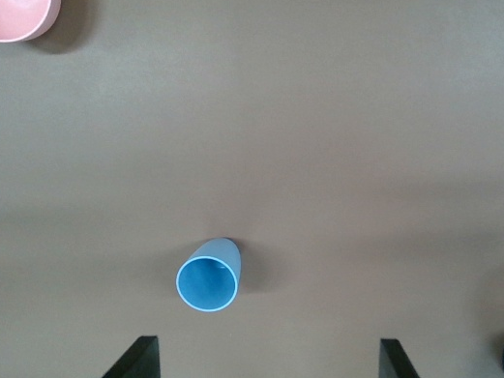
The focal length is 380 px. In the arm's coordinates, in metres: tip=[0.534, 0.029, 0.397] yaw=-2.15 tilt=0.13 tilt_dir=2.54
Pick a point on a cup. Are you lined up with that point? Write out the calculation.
Cup: pixel (208, 277)
Where the gripper would land: (287, 186)
Offset right in the picture ~ -0.117 m
Offset up in the picture ~ -0.127 m
Picture right, in the arm's axes = (cos(yaw), sin(yaw)) = (cos(-2.15), sin(-2.15)) = (-0.547, -0.837)
Picture up, in the arm's axes = (-sin(yaw), cos(yaw)) = (0.837, -0.547)
Move = offset right * picture right + offset up * picture up = -0.117 * (-0.547, -0.837) + (-0.127) * (0.837, -0.547) = (-0.042, 0.167) m
New position = tip + move = (0.534, 0.029) + (-0.042, 0.167) = (0.492, 0.196) m
Distance to move = sqrt((-0.042)**2 + 0.167**2) = 0.172 m
Lined up (within 0.02 m)? 0.172 >= 0.02, so no
